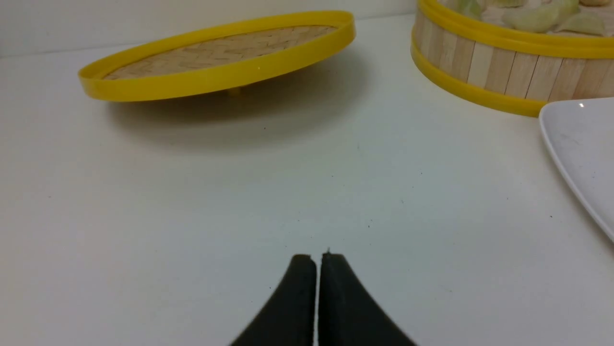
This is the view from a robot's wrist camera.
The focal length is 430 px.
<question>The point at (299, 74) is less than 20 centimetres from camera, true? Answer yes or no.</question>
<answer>No.</answer>
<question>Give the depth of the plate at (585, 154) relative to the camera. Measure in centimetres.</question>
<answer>34 centimetres.</answer>
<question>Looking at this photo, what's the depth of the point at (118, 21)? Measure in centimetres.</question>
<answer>53 centimetres.</answer>
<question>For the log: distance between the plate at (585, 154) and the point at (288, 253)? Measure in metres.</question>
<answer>0.25 metres.</answer>
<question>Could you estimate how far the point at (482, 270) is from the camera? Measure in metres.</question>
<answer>0.27 metres.</answer>
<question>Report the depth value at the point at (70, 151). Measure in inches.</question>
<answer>15 inches.</answer>
